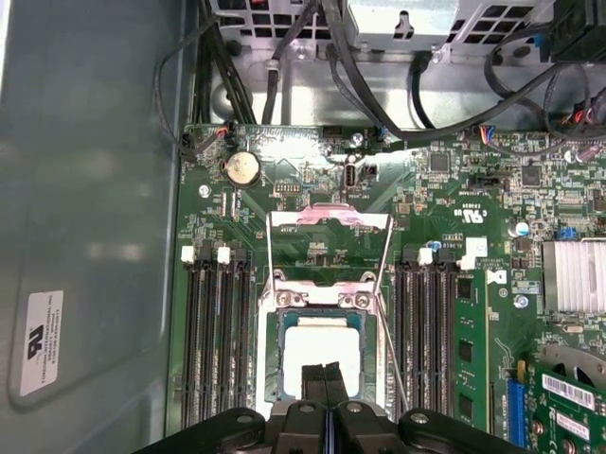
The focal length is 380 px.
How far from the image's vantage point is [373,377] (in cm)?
21.9

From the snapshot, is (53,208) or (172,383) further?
(172,383)

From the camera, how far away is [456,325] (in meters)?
0.215

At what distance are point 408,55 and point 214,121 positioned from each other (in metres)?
0.141

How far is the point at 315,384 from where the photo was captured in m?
0.138

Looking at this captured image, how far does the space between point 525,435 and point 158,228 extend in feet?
0.772

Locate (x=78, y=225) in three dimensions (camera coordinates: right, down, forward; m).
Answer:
(-0.080, -0.002, 0.133)

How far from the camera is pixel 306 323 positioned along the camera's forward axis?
21.8 centimetres

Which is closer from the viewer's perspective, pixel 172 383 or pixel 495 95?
pixel 172 383

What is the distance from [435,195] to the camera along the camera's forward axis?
0.767 feet

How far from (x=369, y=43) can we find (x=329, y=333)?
0.498ft

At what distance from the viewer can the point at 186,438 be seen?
0.092 metres

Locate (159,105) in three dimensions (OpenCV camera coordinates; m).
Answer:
(-0.075, -0.066, 0.198)

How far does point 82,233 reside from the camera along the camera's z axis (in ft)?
0.449

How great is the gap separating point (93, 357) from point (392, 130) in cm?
18.6

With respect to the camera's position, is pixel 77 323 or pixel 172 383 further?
pixel 172 383

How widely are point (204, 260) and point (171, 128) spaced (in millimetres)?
82

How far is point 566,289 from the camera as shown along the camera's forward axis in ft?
0.715

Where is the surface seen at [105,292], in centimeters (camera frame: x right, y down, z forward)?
(-8.1, 2.6, 15.4)

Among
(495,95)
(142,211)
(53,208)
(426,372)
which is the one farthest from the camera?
(495,95)

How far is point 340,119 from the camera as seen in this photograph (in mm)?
254

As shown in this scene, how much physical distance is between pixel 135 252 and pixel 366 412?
13.1cm

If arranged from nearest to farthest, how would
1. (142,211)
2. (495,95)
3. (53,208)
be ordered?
(53,208)
(142,211)
(495,95)
